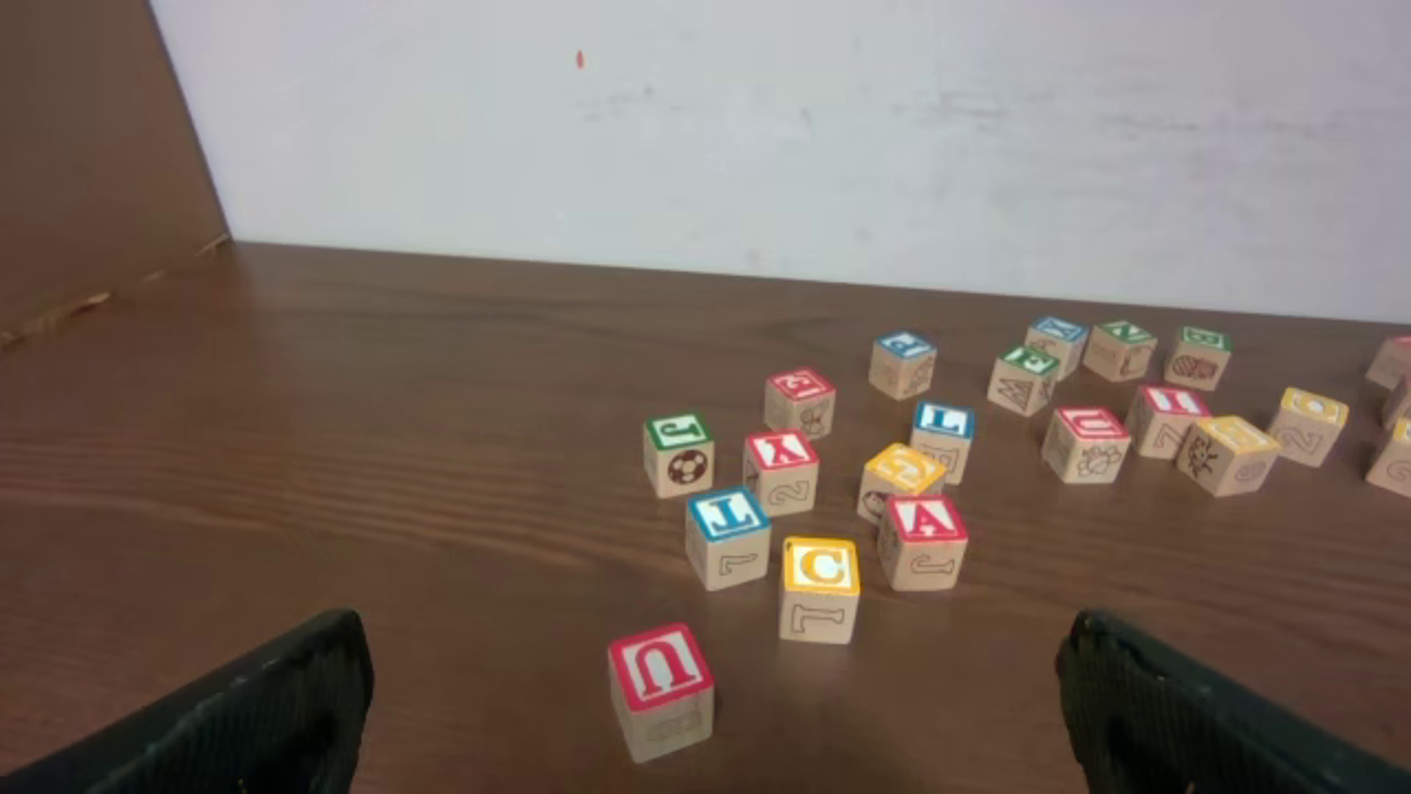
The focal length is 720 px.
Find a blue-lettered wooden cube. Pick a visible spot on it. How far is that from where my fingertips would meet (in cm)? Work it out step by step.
Where the fingertips would meet: pixel (703, 651), depth ~ 9.5 cm
Blue-lettered wooden cube: pixel (905, 353), depth ~ 44.4 cm
Forward = object depth - fingertip depth = 44.4 - 9.5 = 34.9 cm
Right of the fingertips ~ 12.1 cm
Down from the fingertips ~ -6.1 cm
Straight-line distance = sqrt(forward**2 + right**2 + down**2) = sqrt(34.9**2 + 12.1**2 + (-6.1)**2) = 37.4 cm
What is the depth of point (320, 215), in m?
0.65
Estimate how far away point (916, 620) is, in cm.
30.5
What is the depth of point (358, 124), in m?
0.60
